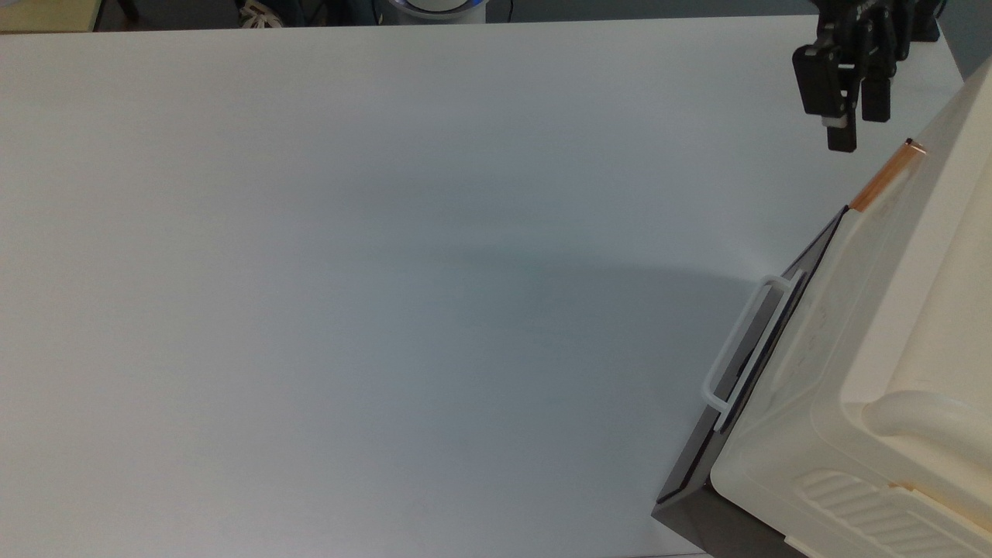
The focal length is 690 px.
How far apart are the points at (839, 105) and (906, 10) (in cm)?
11.0
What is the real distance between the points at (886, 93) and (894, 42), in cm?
4.5
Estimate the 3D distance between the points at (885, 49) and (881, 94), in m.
0.04
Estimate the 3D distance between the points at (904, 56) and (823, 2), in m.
0.12
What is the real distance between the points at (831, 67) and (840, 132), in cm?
6.7
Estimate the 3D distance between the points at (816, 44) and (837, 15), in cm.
2.5
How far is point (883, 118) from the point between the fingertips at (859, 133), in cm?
2.7
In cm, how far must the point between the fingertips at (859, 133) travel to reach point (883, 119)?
2.7
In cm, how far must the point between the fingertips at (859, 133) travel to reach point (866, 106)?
2.9
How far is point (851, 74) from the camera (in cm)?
53.5
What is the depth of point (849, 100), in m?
0.54
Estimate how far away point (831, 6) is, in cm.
51.1
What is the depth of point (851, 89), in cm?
54.1
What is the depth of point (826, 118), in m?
0.56
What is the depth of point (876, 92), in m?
0.59
